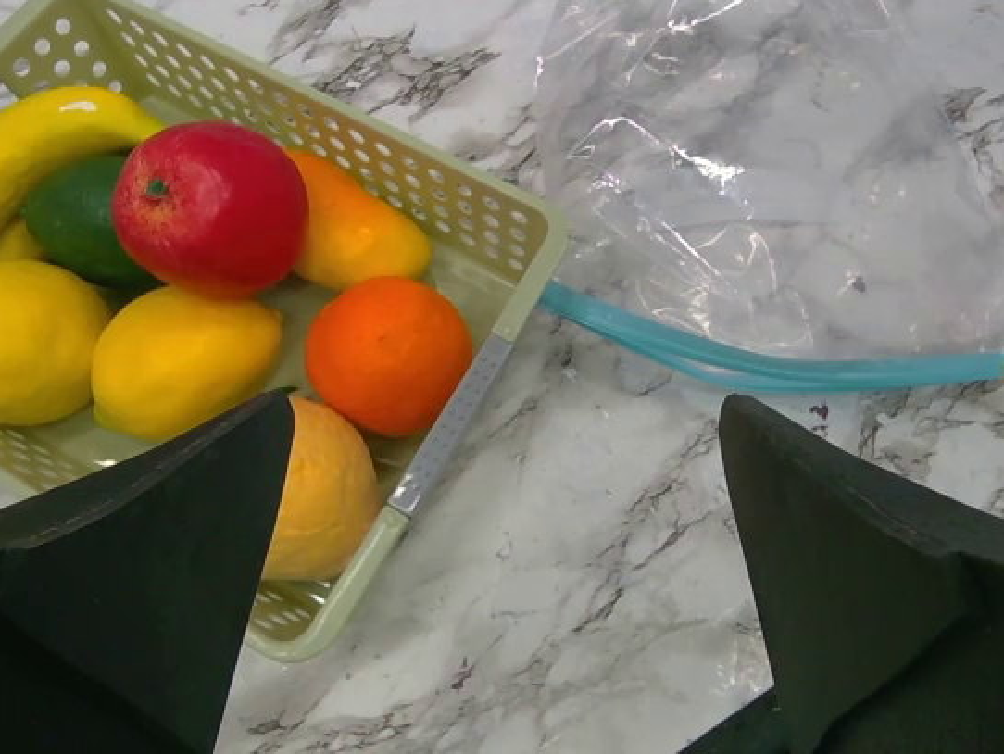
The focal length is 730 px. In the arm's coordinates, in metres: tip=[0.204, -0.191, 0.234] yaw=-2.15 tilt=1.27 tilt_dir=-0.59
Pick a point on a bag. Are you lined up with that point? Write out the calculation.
Bag: at (756, 171)
Going straight down, the gripper lands at: (505, 532)
Offset right in the image ≈ 0.146 m
Offset up in the image ≈ 0.206 m
Image right, in the arm's axes = (cos(yaw), sin(yaw)) = (cos(-2.15), sin(-2.15)) = (-0.547, -0.837)
Image up, in the arm's axes = (-sin(yaw), cos(yaw)) = (0.837, -0.547)
Move = offset right × image right + offset up × image up = 0.146 × (-0.547, -0.837) + 0.206 × (0.837, -0.547) = (0.093, -0.235) m
New position = tip + move = (0.204, -0.191) + (0.093, -0.235) = (0.297, -0.426) m
Distance to move = √(0.093² + (-0.235)²) = 0.253 m
Lined up (within 0.02 m)? 0.253 ≥ 0.02, so no
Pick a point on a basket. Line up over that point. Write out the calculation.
Basket: at (76, 32)
Going straight down, the gripper lands at: (505, 532)
Offset right in the image ≈ -0.226 m
Offset up in the image ≈ 0.240 m
Image right, in the arm's axes = (cos(yaw), sin(yaw)) = (cos(-2.15), sin(-2.15)) = (-0.547, -0.837)
Image up, in the arm's axes = (-sin(yaw), cos(yaw)) = (0.837, -0.547)
Move = offset right × image right + offset up × image up = -0.226 × (-0.547, -0.837) + 0.240 × (0.837, -0.547) = (0.325, 0.058) m
New position = tip + move = (0.204, -0.191) + (0.325, 0.058) = (0.529, -0.133) m
Distance to move = √(0.325² + 0.058²) = 0.330 m
Lined up already (within 0.02 m)? 0.330 ≥ 0.02, so no
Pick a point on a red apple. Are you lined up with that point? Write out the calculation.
Red apple: at (208, 199)
Going straight down, the gripper lands at: (505, 532)
Offset right in the image ≈ -0.117 m
Offset up in the image ≈ 0.112 m
Image right, in the arm's axes = (cos(yaw), sin(yaw)) = (cos(-2.15), sin(-2.15)) = (-0.547, -0.837)
Image up, in the arm's axes = (-sin(yaw), cos(yaw)) = (0.837, -0.547)
Move = offset right × image right + offset up × image up = -0.117 × (-0.547, -0.837) + 0.112 × (0.837, -0.547) = (0.158, 0.037) m
New position = tip + move = (0.204, -0.191) + (0.158, 0.037) = (0.362, -0.154) m
Distance to move = √(0.158² + 0.037²) = 0.162 m
Lined up (within 0.02 m)? 0.162 ≥ 0.02, so no
